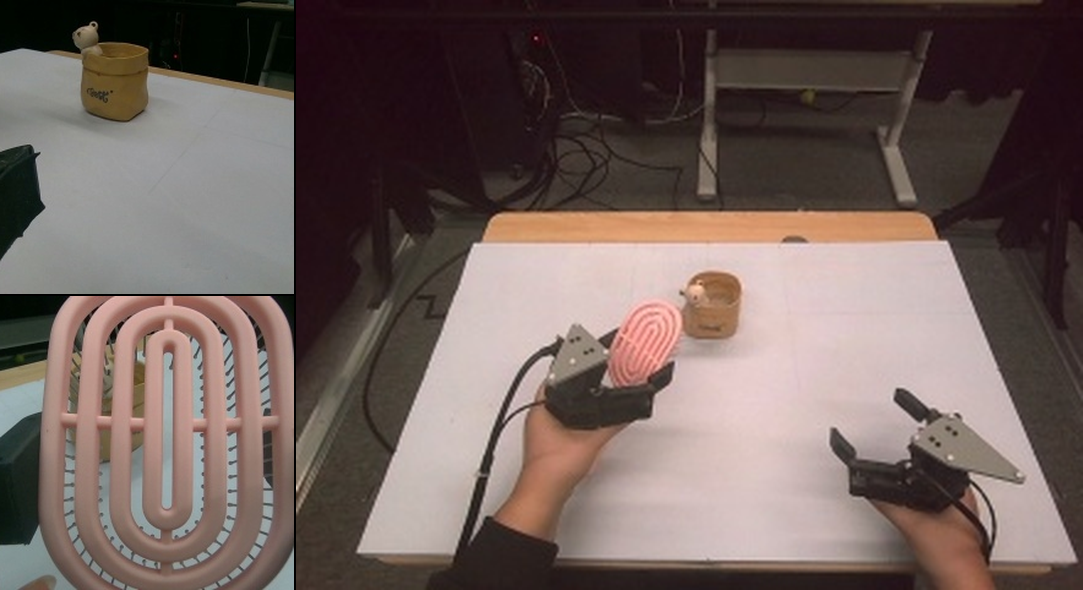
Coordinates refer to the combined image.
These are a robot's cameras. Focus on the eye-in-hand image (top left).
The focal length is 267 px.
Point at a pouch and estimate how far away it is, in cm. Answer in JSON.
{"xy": [114, 80], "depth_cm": 29.3}
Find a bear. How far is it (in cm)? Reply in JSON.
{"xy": [87, 38], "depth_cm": 28.8}
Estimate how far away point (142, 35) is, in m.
1.621
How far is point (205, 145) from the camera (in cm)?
28.1
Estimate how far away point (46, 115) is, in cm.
33.4
